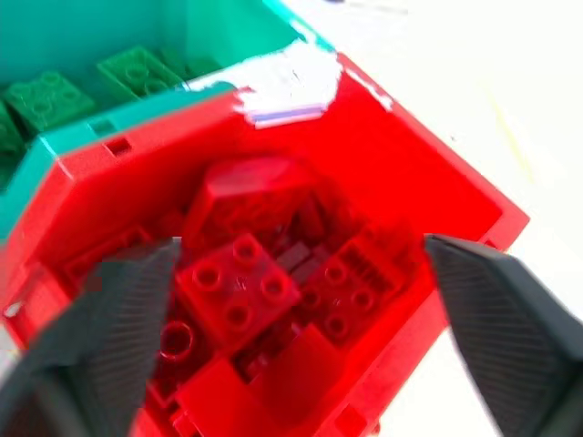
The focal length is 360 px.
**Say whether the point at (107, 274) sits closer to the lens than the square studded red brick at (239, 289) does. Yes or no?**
Yes

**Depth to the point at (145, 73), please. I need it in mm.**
208 mm

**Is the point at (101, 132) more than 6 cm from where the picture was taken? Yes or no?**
Yes

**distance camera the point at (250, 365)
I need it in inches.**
5.1 in

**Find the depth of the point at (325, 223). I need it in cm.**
18.9 cm

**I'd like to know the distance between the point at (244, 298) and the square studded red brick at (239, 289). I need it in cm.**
0.4 cm

